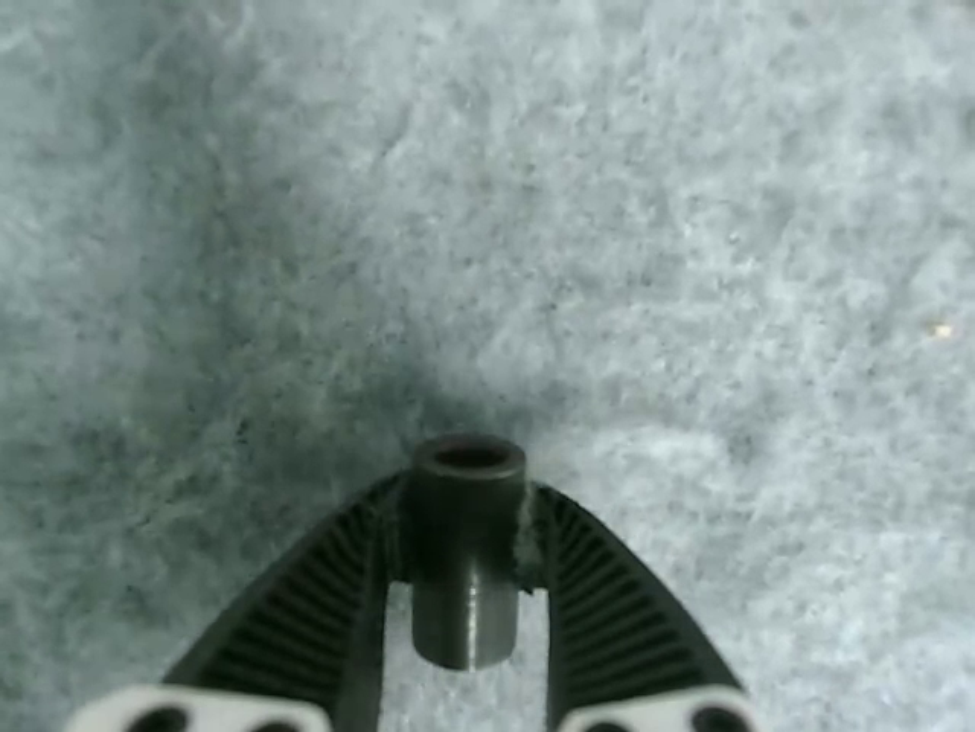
How long is the upright black sleeve near column 465, row 566 in actual size? (in cm) Answer in JSON. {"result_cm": 3.6}
I want to know how far the upright black sleeve near column 465, row 566 is from the camera. (in cm) Answer in JSON. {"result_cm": 10.3}
What's the grasp width for the upright black sleeve near column 465, row 566? (in cm) Answer in JSON. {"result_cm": 2.3}
